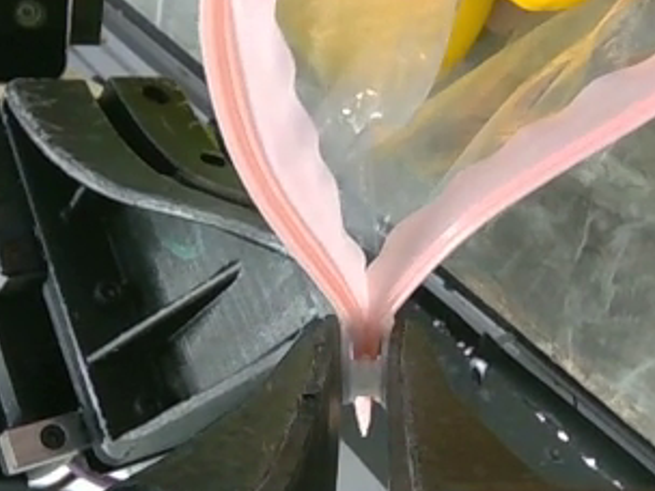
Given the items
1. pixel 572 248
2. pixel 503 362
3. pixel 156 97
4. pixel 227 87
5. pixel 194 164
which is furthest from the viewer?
pixel 503 362

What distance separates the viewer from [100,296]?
0.688 feet

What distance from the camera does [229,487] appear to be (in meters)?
0.078

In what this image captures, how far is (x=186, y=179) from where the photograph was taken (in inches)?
8.32

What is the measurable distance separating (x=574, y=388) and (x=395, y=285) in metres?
0.164

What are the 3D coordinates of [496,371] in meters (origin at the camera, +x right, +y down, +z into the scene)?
(0.065, 0.048, 0.320)

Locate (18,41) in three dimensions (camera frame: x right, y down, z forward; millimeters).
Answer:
(-89, -59, 251)

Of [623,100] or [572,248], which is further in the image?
[572,248]

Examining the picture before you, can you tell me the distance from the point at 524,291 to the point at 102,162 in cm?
15.4

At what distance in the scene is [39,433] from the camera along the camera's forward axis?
20.1 centimetres

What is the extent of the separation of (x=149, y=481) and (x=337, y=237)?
76 mm

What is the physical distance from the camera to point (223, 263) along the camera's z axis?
18.6 centimetres

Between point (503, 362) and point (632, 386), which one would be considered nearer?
point (632, 386)

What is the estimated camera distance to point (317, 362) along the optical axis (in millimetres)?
120

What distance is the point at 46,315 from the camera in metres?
0.224

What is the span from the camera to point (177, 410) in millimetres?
185

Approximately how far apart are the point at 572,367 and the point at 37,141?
0.599ft

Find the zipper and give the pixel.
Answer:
(225,24)
